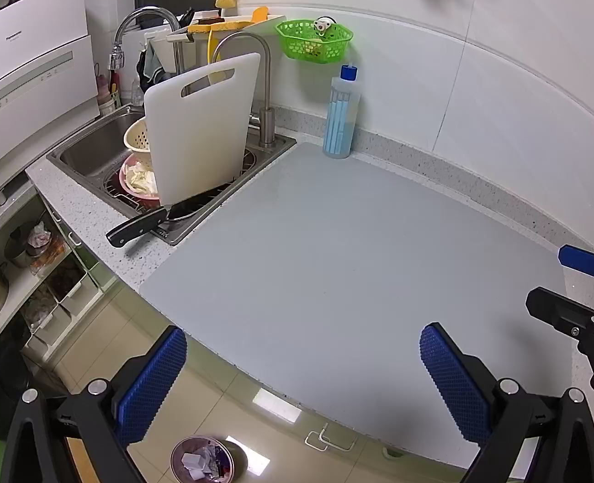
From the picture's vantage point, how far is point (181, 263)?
0.40 meters

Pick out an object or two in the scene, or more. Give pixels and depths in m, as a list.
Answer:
- black-handled knife (137, 230): 0.387 m
- green basket (314, 40): 0.427 m
- sink (87, 150): 0.756 m
- grey mat (347, 264): 0.413 m
- small trash bin (203, 464): 0.689 m
- leaning white cutting board (203, 131): 0.428 m

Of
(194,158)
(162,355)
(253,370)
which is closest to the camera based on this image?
(162,355)

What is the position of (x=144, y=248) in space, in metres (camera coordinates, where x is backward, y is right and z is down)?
(-0.409, -0.248, 0.010)

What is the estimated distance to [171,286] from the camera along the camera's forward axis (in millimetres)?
366

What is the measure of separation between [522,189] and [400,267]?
0.39 meters

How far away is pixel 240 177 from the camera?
535mm

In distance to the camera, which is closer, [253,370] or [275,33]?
[253,370]

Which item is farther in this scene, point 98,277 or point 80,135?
point 98,277

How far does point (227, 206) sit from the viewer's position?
1.587 feet

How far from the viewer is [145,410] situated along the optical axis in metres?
0.07

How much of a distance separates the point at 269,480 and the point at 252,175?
1030mm

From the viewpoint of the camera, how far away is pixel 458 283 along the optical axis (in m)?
0.40

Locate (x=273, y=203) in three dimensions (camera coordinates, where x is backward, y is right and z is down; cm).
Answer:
(-49.6, -4.2, -6.8)

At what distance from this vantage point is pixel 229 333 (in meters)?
0.33

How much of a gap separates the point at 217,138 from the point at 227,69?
0.13m

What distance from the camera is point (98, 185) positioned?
1.730 feet

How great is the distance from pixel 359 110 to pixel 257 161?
0.862ft
